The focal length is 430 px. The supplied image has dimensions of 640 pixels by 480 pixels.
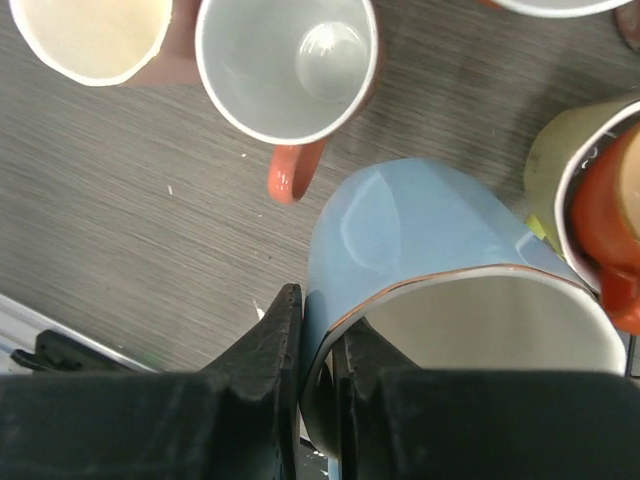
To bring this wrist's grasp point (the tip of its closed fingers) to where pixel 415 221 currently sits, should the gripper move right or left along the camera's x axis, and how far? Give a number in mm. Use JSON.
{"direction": "right", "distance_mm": 26}

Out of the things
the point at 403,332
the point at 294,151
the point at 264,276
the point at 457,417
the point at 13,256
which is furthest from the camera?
the point at 13,256

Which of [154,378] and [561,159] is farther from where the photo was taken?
[561,159]

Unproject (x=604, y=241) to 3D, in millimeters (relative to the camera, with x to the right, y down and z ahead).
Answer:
(105, 1, 156)

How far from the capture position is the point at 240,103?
7.99 inches

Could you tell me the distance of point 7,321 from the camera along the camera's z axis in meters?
0.428

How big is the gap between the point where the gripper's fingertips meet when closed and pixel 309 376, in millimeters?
49

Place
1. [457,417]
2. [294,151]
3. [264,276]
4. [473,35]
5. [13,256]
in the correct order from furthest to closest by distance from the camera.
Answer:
[13,256] → [264,276] → [473,35] → [294,151] → [457,417]

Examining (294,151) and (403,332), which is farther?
(294,151)

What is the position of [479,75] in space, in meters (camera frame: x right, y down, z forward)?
(0.096, -0.099, 0.259)

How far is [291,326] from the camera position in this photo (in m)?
0.104

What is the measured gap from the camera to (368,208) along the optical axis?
13.4 cm

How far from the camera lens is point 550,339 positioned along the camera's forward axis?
0.130 metres

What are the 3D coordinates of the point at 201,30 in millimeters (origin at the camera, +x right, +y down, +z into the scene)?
(-51, -91, 188)

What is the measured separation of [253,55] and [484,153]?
152mm

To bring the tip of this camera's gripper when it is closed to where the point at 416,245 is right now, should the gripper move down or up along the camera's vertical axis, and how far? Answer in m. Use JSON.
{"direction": "up", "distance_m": 0.019}

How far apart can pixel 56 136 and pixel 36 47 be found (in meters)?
0.168

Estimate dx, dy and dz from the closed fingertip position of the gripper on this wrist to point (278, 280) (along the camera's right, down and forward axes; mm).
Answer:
(-32, 12, 189)

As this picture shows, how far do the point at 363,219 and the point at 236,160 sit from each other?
208mm

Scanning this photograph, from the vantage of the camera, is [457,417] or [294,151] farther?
[294,151]

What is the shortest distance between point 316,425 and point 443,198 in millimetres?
73

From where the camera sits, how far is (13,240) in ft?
1.297

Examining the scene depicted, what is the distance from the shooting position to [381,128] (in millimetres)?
283

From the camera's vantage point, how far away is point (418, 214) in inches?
4.69

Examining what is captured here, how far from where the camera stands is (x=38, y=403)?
0.107ft

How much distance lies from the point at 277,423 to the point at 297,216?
0.253 m

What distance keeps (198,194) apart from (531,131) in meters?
0.235
